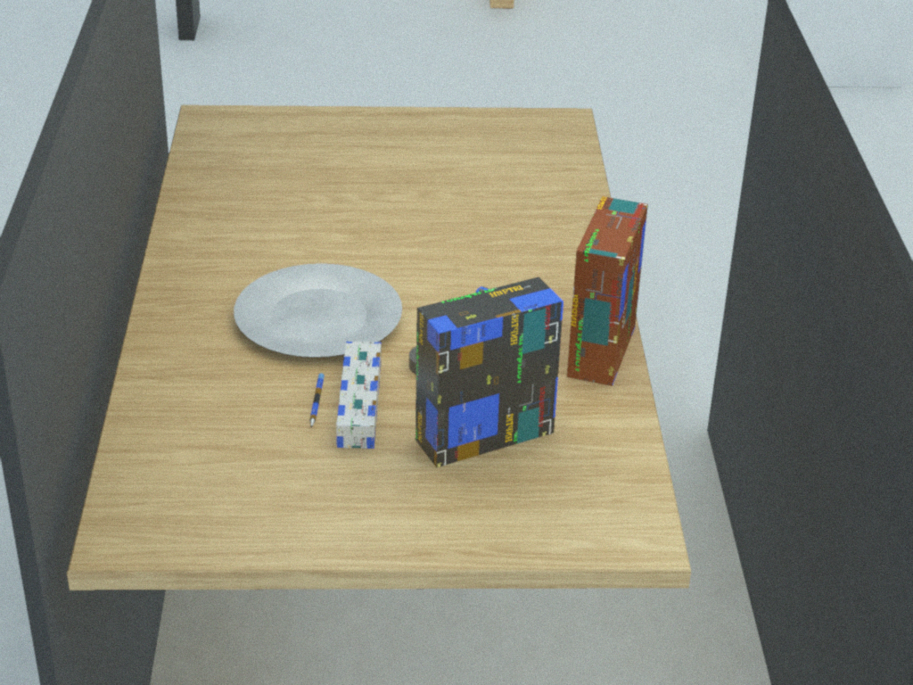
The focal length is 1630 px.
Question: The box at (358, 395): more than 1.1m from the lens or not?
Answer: Yes.

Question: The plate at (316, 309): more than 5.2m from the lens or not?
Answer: No.

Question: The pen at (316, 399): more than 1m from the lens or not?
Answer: Yes.

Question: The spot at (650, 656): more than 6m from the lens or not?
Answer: No.

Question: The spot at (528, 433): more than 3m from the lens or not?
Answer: No.

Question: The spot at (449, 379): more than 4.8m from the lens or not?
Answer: No.

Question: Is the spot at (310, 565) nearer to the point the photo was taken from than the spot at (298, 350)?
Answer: Yes.

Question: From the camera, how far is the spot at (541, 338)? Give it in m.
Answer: 1.97m.

